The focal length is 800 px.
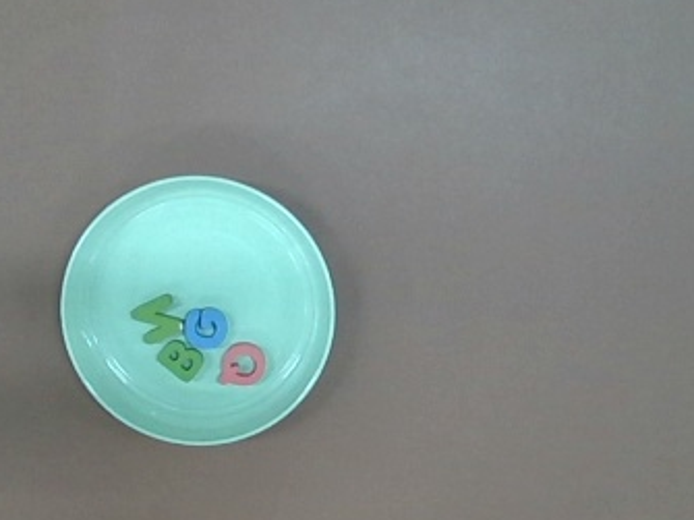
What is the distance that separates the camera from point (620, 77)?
1.960 ft

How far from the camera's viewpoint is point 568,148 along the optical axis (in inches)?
23.67

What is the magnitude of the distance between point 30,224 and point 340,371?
258mm

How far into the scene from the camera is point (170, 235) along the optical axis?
0.58 metres

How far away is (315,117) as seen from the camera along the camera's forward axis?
0.59 metres

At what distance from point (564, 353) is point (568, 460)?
8.6 centimetres

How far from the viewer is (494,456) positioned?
0.63 m

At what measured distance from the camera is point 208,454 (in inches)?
24.07

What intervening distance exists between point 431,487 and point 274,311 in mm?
187

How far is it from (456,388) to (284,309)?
0.14 metres

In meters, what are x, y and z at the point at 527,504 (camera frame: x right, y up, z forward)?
(0.141, -0.193, 0.633)

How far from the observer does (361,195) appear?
595 mm

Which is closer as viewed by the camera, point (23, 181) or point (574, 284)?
point (23, 181)

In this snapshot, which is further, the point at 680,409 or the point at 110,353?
the point at 680,409

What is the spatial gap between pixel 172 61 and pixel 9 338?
0.24 meters

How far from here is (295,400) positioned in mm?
586

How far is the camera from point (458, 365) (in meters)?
0.62

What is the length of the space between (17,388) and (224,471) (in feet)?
0.57

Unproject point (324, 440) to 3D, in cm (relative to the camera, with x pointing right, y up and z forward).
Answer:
(-1.8, -14.0, 61.6)

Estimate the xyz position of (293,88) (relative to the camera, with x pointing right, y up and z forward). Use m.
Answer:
(-0.040, 0.123, 0.582)

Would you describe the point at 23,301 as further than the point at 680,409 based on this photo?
No
